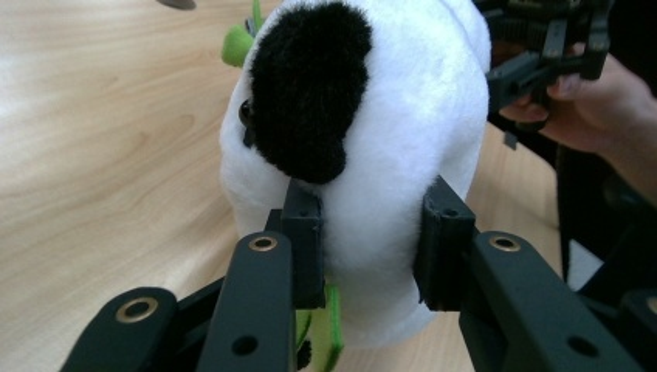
(1) Depth reading at the spot at 228,248? Round it. Spell it out.
Solution: Twenty-one centimetres
(2) nearer the camera? the plush at pixel 388,155 or the spot at 519,34
Solution: The plush at pixel 388,155
(3) The spot at 228,248 from the plush at pixel 388,155, distance? Round it. Spell it out.
Solution: Fifteen centimetres
(4) Estimate the camera's range to the spot at 284,137. Round it. Spell it out.
Solution: Nine centimetres
(5) Taking the spot at 422,172 as the closer one, how much farther is the spot at 561,87? Round it. Spell it out.
Solution: Thirteen centimetres
